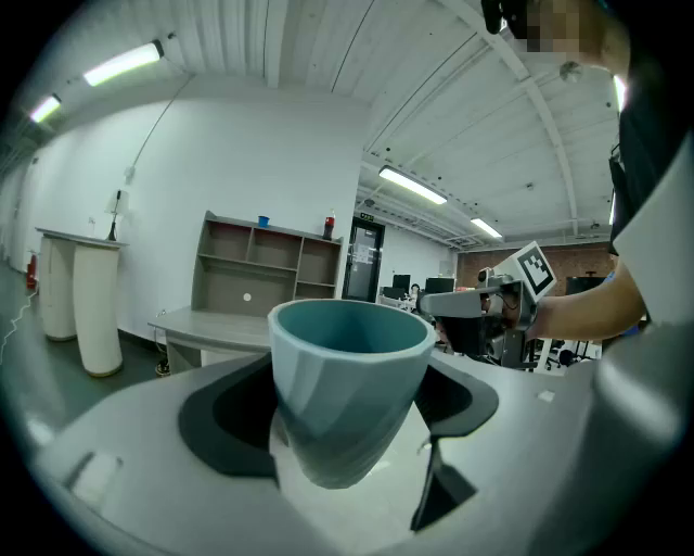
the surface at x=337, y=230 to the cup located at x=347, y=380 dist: 119.3 centimetres
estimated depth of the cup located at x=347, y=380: 5.6 centimetres
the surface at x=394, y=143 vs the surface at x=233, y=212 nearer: the surface at x=233, y=212
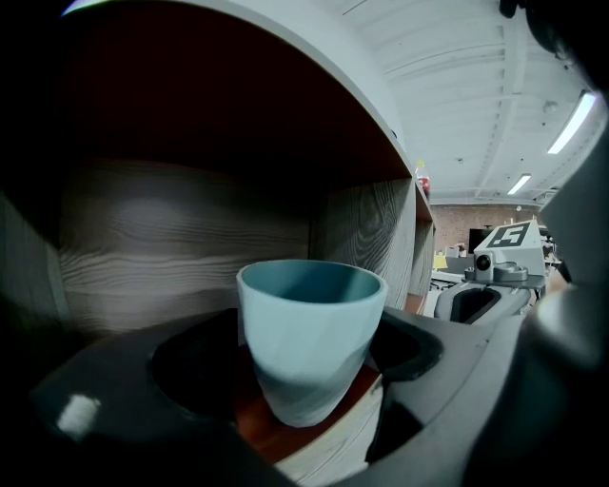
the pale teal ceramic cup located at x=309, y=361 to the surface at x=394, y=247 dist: 11.4 centimetres
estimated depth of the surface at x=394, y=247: 11.9 centimetres
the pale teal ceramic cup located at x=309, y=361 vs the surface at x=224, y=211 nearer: the pale teal ceramic cup located at x=309, y=361
